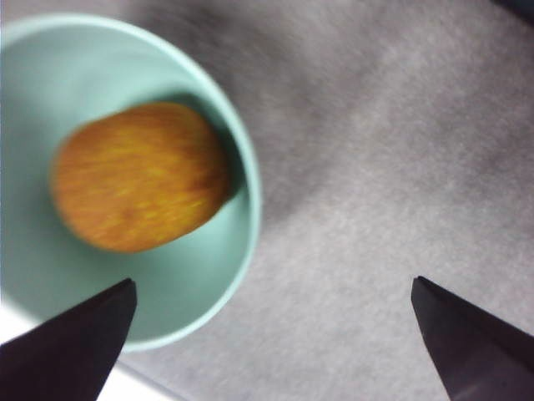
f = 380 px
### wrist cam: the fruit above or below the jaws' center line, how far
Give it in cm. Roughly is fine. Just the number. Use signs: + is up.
+3

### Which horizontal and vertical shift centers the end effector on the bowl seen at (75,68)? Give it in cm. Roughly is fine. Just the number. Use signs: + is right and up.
(-8, +7)

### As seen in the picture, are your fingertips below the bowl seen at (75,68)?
yes

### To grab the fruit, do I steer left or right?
left

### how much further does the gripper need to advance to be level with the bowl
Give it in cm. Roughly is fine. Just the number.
5

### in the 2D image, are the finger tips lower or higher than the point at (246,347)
higher

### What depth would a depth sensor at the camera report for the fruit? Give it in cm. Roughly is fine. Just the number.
13

